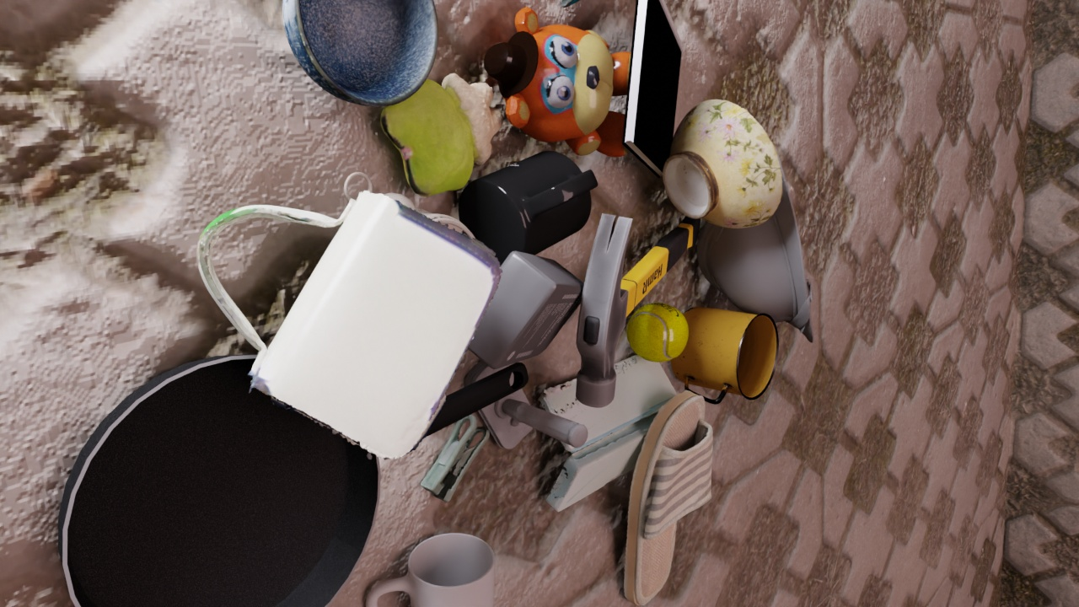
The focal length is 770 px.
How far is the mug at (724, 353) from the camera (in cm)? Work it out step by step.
Edges: (670, 361), (771, 380)
Actual size parallel to the image plane ~ 12.1 cm
Size in pixels = sqrt((771 - 670)**2 + (380 - 361)**2) = 103 px
Distance from the camera = focal length * actual size / size in pixels = 770 * 12.1 / 103 = 90.5 cm
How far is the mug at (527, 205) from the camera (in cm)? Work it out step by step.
Edges: (470, 230), (595, 177)
Actual size parallel to the image plane ~ 11.5 cm
Size in pixels = sqrt((595 - 470)**2 + (230 - 177)**2) = 136 px
Distance from the camera = focal length * actual size / size in pixels = 770 * 11.5 / 136 = 65.1 cm
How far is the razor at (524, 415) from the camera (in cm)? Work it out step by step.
Edges: (466, 373), (581, 445)
Actual size parallel to the image plane ~ 11.8 cm
Size in pixels = sqrt((581 - 466)**2 + (445 - 373)**2) = 136 px
Distance from the camera = focal length * actual size / size in pixels = 770 * 11.8 / 136 = 66.8 cm
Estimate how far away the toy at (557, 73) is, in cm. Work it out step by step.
Edges: (532, 9), (532, 137)
Actual size parallel to the image plane ~ 11.4 cm
Size in pixels = 137 - 9 = 128 px
Distance from the camera = focal length * actual size / size in pixels = 770 * 11.4 / 128 = 68.6 cm
